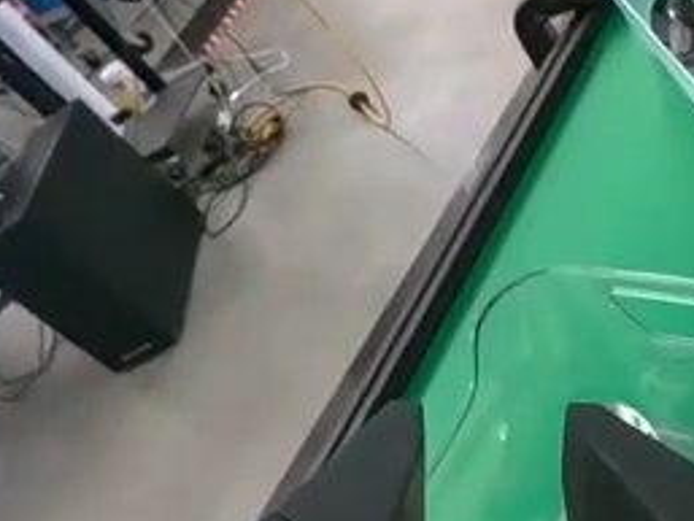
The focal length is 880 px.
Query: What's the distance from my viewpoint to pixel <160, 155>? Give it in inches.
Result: 137.2 inches.
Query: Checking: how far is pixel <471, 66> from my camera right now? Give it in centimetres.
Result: 281.2 centimetres.
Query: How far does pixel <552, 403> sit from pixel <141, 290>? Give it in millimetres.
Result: 2483 millimetres.
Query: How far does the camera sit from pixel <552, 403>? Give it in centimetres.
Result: 40.4 centimetres.
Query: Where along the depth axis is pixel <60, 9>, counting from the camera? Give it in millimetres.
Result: 4055 millimetres.
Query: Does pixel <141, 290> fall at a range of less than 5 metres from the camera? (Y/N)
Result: Y.
